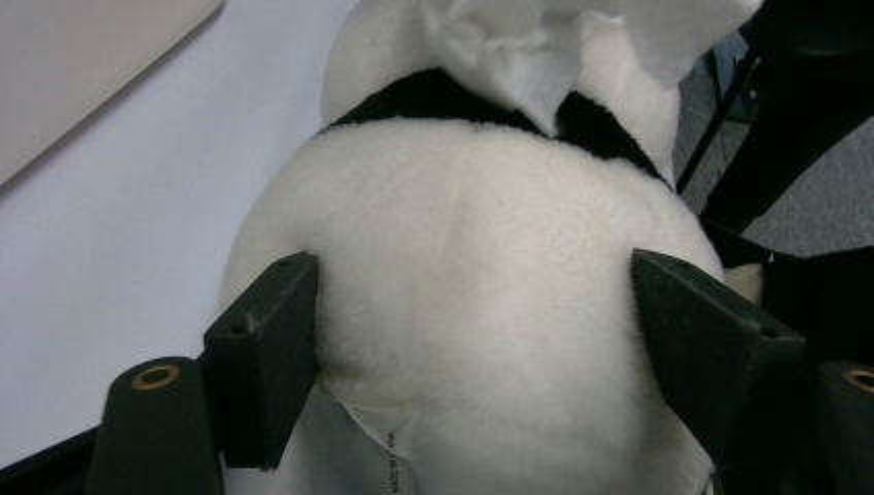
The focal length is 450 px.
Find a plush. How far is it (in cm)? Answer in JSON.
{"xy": [471, 225], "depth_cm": 8.8}
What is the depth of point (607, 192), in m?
0.10
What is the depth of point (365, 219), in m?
0.09
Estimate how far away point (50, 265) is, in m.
0.21
